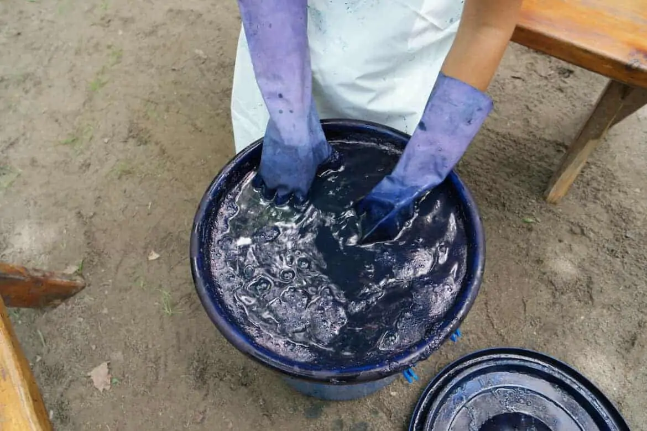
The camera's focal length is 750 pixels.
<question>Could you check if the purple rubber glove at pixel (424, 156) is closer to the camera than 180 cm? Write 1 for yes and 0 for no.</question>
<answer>1</answer>
